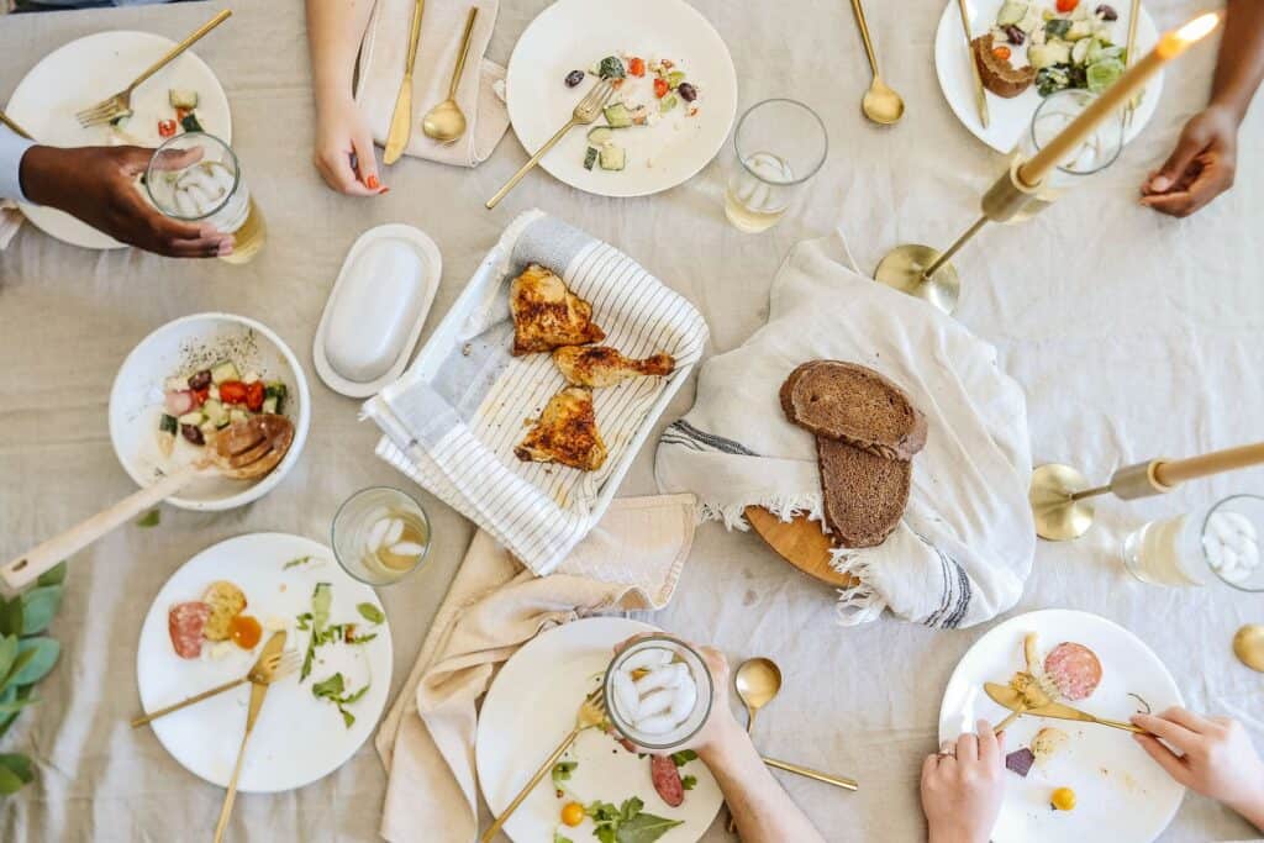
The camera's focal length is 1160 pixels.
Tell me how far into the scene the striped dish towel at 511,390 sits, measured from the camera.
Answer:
About 1237mm
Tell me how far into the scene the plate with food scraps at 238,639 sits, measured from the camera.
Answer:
About 1183mm
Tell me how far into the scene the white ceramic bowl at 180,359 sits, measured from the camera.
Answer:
About 1200mm
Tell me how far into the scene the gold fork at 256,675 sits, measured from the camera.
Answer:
About 1166mm
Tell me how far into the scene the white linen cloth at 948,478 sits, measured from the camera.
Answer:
About 1230mm
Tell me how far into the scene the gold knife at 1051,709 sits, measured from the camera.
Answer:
About 1216mm
